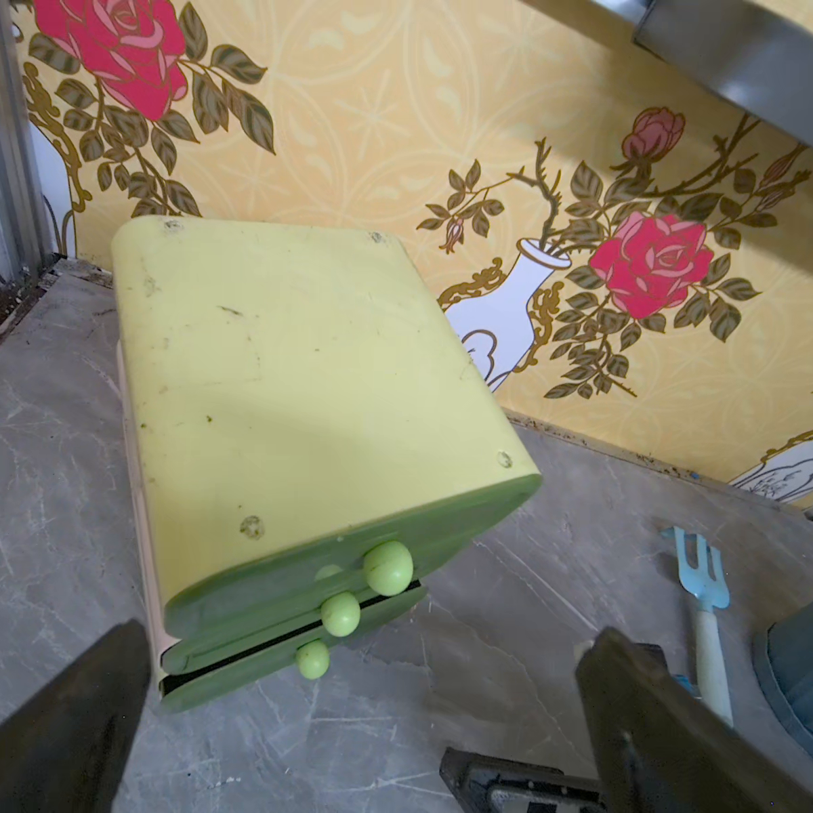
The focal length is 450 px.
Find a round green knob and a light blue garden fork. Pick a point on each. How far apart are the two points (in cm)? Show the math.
Round green knob: pixel (390, 557), depth: about 21.2 cm
Light blue garden fork: pixel (702, 580), depth: about 51.0 cm
Difference across the image: about 39.4 cm
Depth difference = 51.0 - 21.2 = 29.8 cm
Straight-line distance = sqrt(difference across the image^2 + depth difference^2) = sqrt(39.4^2 + 29.8^2) = 49.4 cm
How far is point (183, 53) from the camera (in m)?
0.390
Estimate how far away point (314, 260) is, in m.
0.277
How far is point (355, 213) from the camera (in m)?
0.472
